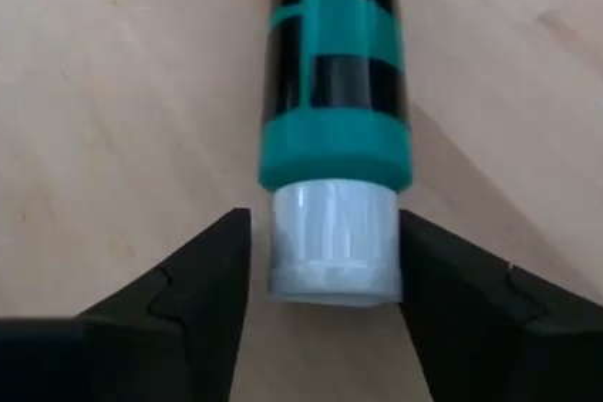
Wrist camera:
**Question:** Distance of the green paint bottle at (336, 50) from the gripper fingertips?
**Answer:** The fingertips are 0.043m from the green paint bottle at (336, 50).

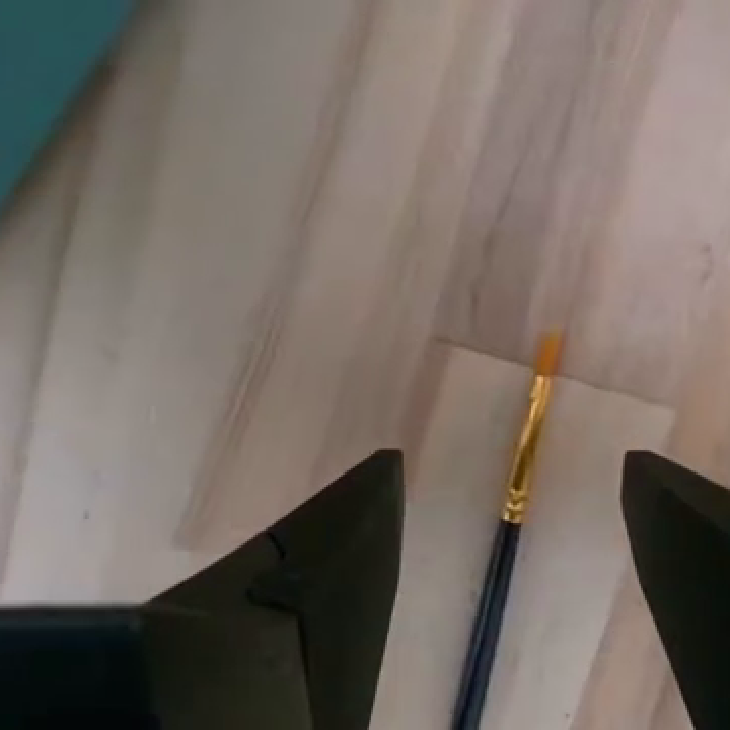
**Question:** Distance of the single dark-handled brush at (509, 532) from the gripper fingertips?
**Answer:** The fingertips are 0.012m from the single dark-handled brush at (509, 532).

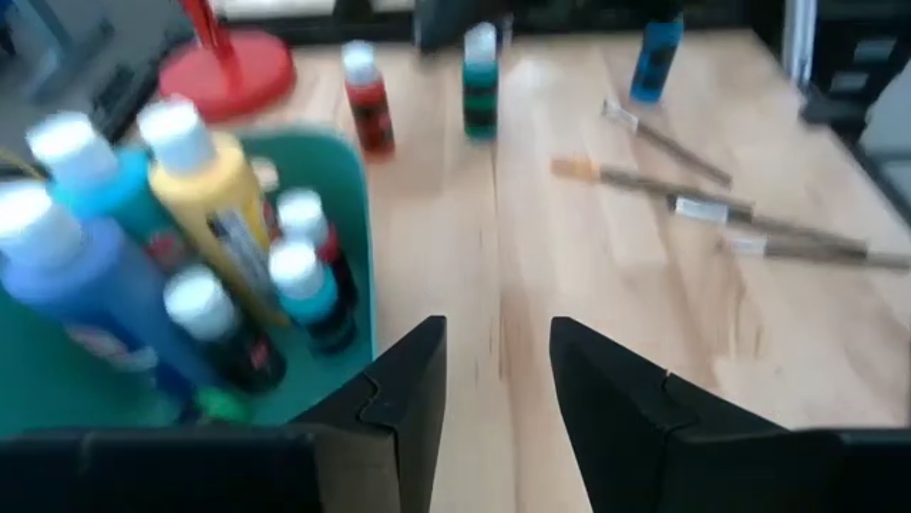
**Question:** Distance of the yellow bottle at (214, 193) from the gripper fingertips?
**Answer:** The fingertips are 0.188m from the yellow bottle at (214, 193).

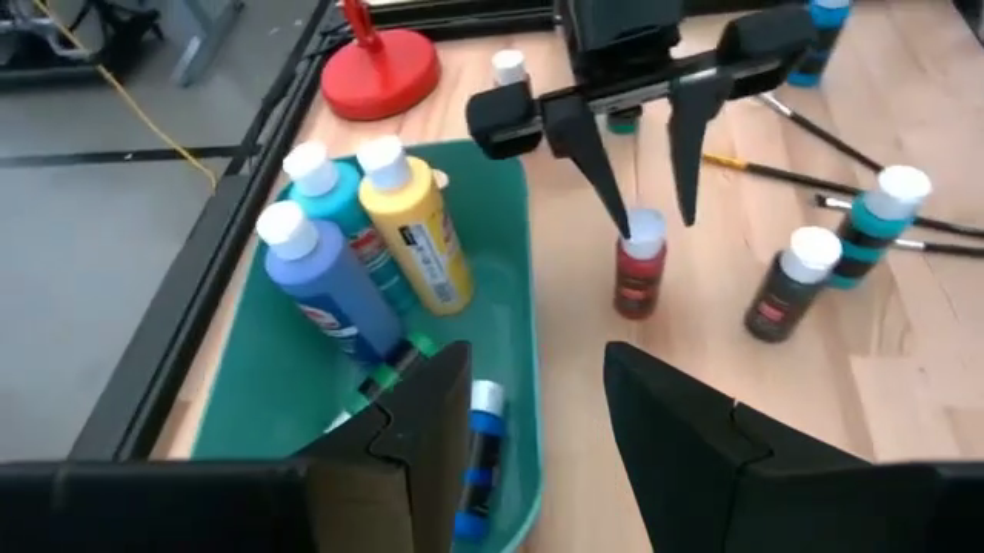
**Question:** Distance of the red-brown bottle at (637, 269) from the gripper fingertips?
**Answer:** The fingertips are 0.241m from the red-brown bottle at (637, 269).

